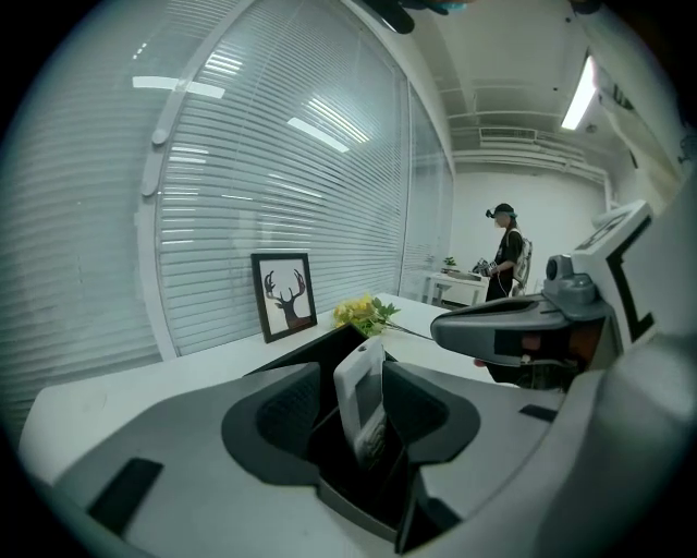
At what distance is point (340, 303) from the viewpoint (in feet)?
2.046

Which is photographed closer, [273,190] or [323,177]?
[273,190]

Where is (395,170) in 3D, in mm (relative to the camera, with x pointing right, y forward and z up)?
(249, 775, 599)

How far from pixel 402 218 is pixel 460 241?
2.168 m

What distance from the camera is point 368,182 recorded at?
0.625m

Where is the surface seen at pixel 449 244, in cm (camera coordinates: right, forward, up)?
(162.3, 241.4, 59.3)

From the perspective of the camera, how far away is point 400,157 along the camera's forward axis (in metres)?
0.788

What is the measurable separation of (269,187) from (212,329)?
0.356 m

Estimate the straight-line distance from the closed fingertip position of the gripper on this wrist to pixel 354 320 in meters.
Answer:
0.299

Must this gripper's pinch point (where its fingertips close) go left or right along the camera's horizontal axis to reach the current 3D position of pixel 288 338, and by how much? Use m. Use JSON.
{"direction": "left", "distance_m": 0.156}

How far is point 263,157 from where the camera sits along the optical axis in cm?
31.0

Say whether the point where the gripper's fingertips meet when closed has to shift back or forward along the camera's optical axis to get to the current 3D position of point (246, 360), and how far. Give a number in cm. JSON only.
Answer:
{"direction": "forward", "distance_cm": 16.8}

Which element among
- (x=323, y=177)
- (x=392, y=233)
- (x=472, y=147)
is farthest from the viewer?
(x=472, y=147)

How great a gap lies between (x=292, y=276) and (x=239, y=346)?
21.0 centimetres

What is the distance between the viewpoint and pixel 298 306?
408 millimetres

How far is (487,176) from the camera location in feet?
6.701

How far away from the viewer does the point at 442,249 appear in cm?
200.6

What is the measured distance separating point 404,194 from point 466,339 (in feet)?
3.283

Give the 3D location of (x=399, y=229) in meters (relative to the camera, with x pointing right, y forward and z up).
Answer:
(0.284, 0.903, 0.298)

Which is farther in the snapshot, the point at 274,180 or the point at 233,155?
the point at 274,180

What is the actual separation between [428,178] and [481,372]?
1493mm

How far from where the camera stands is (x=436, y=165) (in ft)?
4.500

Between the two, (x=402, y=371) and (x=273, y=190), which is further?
(x=273, y=190)

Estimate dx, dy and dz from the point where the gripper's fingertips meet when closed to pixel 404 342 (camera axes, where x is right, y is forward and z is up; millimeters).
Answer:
(129, 277, -102)

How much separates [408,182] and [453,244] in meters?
2.082

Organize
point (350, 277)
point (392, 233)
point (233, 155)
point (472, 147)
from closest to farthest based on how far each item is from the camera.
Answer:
point (233, 155), point (350, 277), point (392, 233), point (472, 147)

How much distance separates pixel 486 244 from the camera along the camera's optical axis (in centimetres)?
219.8
